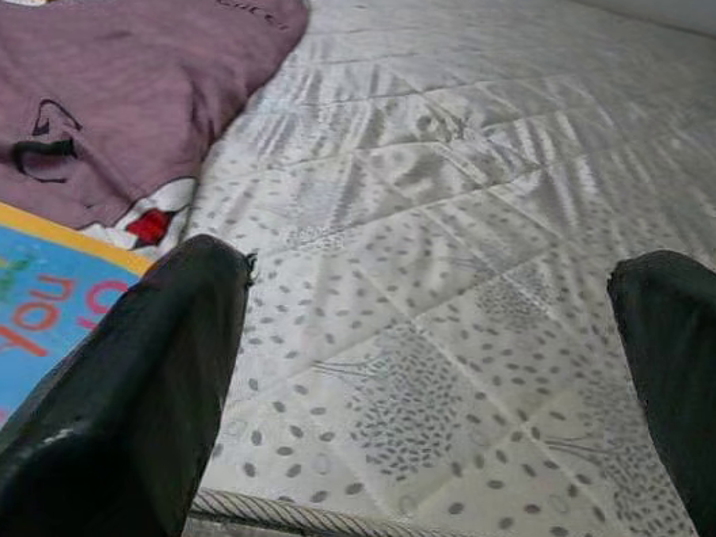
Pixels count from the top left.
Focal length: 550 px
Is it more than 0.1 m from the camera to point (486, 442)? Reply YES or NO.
YES
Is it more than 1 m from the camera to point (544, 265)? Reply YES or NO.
NO
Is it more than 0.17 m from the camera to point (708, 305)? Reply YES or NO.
NO
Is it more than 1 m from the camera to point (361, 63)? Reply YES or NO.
NO
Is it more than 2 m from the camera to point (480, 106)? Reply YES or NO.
NO
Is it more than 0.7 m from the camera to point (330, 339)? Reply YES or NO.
NO
